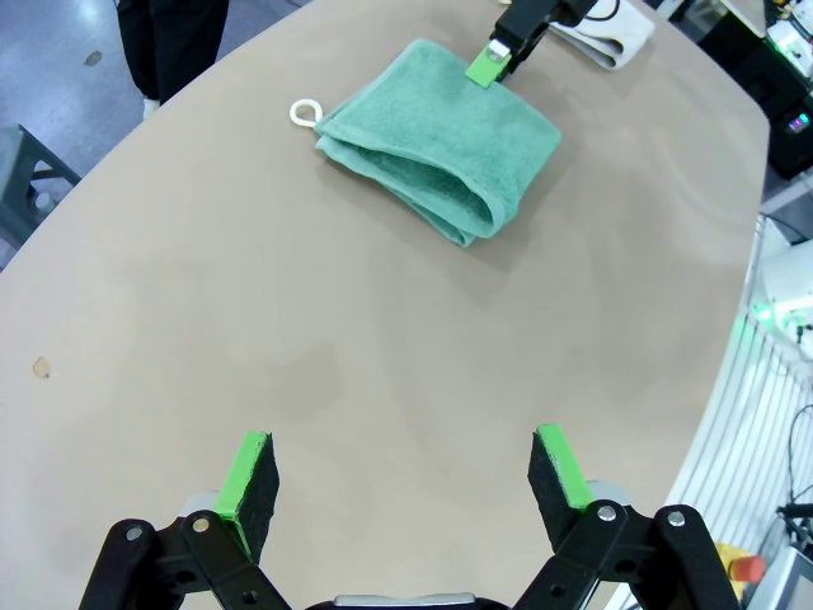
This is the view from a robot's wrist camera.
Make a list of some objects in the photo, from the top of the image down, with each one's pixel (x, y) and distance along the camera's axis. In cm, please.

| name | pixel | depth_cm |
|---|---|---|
| white cloth | [614, 42] | 46.8 |
| green towel | [463, 154] | 39.9 |

